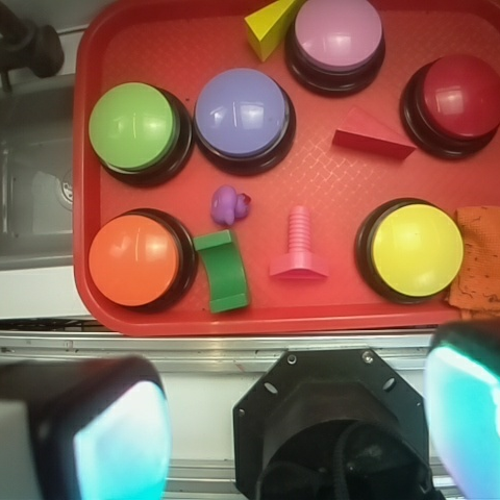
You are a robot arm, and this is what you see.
> The green arch block located at x=226, y=270, length end to end?
1: 0.127 m 2: 0.062 m
2
> Determine the physical width of the green arch block located at x=226, y=270.
1: 0.012 m 2: 0.007 m 3: 0.031 m 4: 0.019 m
3
> The yellow button located at x=413, y=250 and the green arch block located at x=226, y=270: distance?
1: 0.321 m 2: 0.703 m 3: 1.541 m 4: 0.147 m
4
> How far is it from the purple knob located at x=227, y=205 over to the pink bolt located at x=298, y=246?
1: 0.065 m 2: 0.046 m
1
> How far away from the viewer does the yellow button located at x=413, y=250 sit?
1: 0.260 m 2: 0.567 m 3: 0.119 m 4: 0.055 m
1
